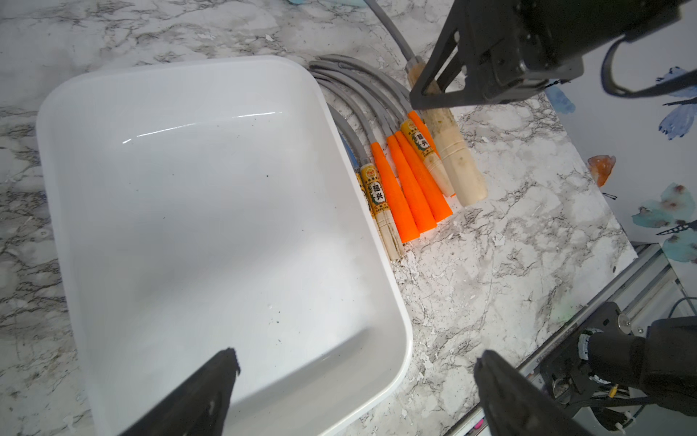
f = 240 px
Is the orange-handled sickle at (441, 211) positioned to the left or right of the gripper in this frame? right
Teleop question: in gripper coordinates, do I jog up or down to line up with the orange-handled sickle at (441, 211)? down
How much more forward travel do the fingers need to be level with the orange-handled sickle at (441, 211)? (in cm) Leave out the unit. 25.9
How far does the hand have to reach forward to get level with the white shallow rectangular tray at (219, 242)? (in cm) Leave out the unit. 17.6
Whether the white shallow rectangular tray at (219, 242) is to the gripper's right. no
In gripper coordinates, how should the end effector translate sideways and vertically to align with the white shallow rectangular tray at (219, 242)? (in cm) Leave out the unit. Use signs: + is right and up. [-15.0, -5.8]
